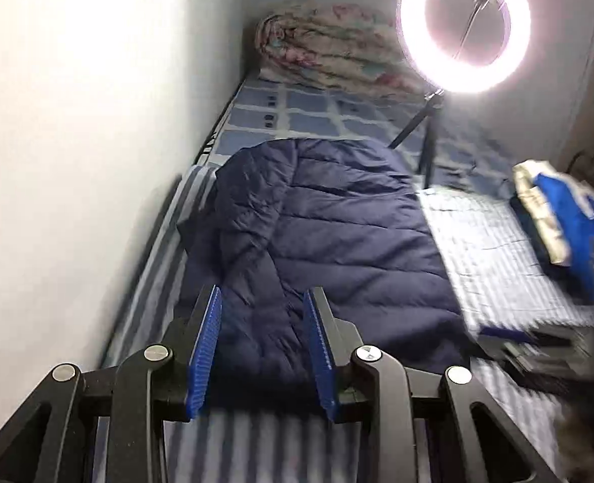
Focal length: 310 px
[INFO] the striped bed near [259, 467] z-depth (cm): 21.8
[INFO] distance from camera to the spot at pixel [177, 167] (cm): 50.4
[INFO] straight-line distance the spot at pixel [297, 82] to the navy padded jacket near [319, 246] (cm): 81.2
[INFO] range to the navy padded jacket near [319, 246] (cm): 36.6
[INFO] the spot at pixel [409, 191] distance to camera (cm): 48.1
[INFO] lens-to-spot at pixel [85, 103] distance (cm): 20.0
